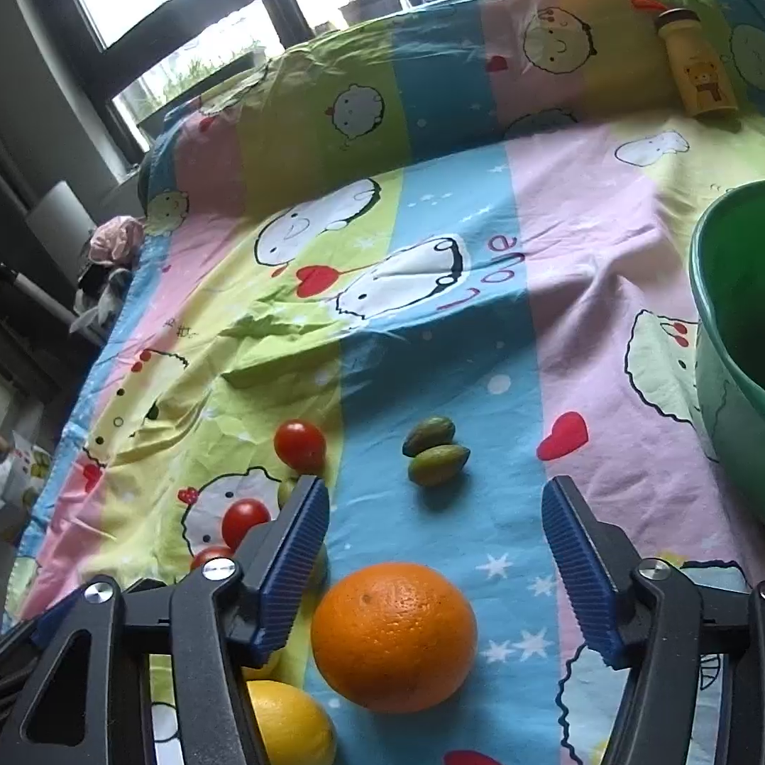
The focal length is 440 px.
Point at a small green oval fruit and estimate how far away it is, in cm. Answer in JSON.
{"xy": [436, 431], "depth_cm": 22.0}
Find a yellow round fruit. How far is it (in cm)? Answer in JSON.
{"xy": [298, 735], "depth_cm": 11.4}
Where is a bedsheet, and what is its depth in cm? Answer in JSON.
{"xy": [448, 206], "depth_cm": 38.5}
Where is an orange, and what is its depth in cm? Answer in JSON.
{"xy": [393, 629], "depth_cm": 12.6}
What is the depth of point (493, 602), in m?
0.167
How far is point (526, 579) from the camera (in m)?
0.169
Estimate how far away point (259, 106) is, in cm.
49.6
